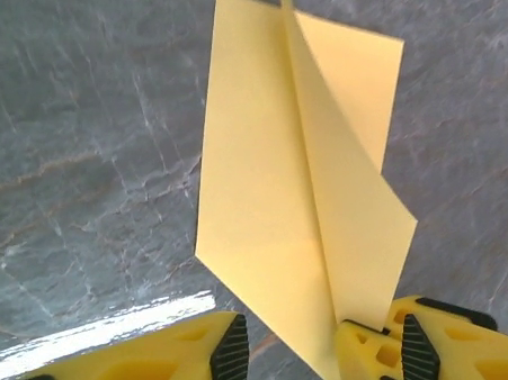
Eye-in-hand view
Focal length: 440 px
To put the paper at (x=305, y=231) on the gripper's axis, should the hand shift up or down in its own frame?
Down.

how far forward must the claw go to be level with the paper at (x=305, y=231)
0.099 metres.

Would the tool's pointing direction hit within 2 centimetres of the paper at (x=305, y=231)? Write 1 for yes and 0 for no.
0

